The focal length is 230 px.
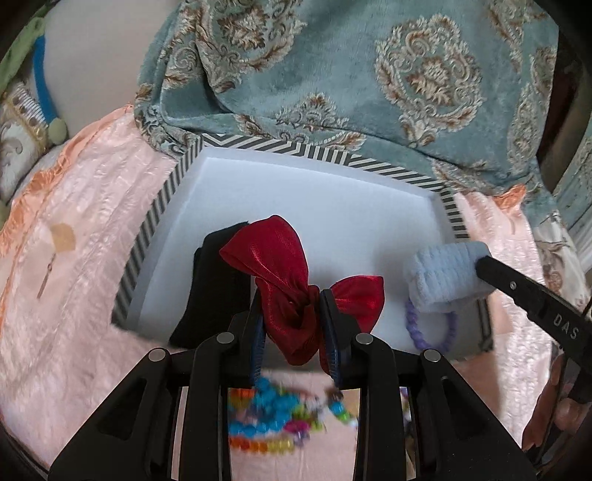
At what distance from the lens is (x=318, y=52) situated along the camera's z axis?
240 mm

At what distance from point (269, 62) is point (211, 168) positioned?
0.602 ft

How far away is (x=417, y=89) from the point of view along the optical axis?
0.26 meters

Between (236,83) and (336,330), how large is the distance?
35.0 centimetres

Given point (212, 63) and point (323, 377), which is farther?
point (212, 63)

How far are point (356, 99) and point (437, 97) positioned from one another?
0.14 meters

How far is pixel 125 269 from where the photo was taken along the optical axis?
0.14 meters

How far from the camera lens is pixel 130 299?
13.9cm

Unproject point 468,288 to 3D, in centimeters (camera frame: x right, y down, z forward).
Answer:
(13.5, 3.5, 13.6)

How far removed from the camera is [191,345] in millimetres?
121

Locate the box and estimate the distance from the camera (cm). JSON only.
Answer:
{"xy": [173, 192], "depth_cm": 20.0}

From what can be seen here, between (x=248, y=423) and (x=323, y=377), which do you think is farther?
(x=323, y=377)

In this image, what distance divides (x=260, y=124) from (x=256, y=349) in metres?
0.30

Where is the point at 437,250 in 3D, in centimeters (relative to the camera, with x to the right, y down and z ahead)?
(11.2, 0.6, 15.1)

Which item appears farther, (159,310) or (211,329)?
(159,310)

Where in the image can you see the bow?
(281, 266)

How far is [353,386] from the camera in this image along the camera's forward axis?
6.4cm

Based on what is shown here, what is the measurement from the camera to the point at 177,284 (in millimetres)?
173

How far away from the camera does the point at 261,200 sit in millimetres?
234
